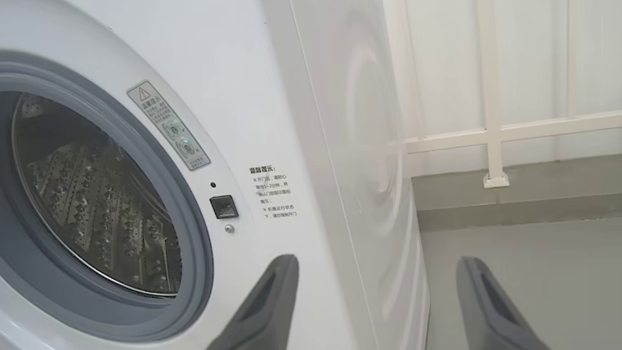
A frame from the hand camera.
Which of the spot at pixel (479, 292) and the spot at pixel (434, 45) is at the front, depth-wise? The spot at pixel (479, 292)
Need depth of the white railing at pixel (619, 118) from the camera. 1.003 meters
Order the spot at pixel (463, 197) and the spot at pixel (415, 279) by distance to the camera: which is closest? The spot at pixel (415, 279)
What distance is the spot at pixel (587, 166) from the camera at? 1.123 meters
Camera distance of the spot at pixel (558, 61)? 1.049 meters
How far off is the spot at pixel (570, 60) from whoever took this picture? 1.018 meters
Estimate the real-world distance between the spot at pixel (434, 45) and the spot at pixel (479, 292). 1.144 meters
